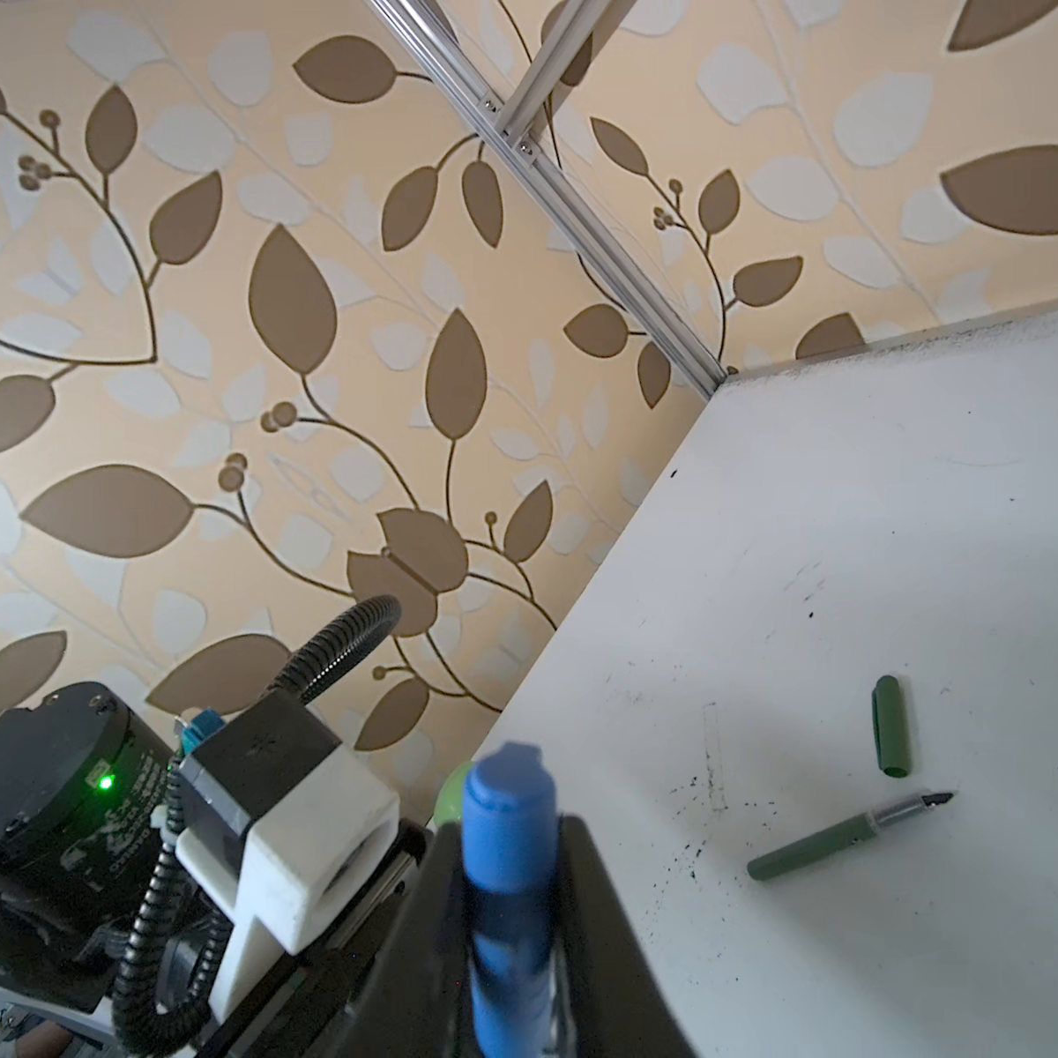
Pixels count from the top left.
**If you stuck a marker halfway between the dark green pen seen at (862, 828) and the blue cap seen at (510, 821), which side of the marker would the dark green pen seen at (862, 828) be on, right or left?
Options: left | right**
right

**If a radar at the camera scanned the scene, which of the dark green pen seen at (862, 828) or the blue cap seen at (510, 821) would give the longer echo delay?
Options: the blue cap | the dark green pen**
the dark green pen

**Suppose a depth sensor's output is colored so far things are bright and near things are dark. Which of the dark green pen seen at (862, 828) or the blue cap seen at (510, 821) shows up darker?
Options: the dark green pen | the blue cap**
the blue cap

**Is it false or true that the dark green pen seen at (862, 828) lies on the side of the blue cap seen at (510, 821) opposite the left?
Options: false | true**
true

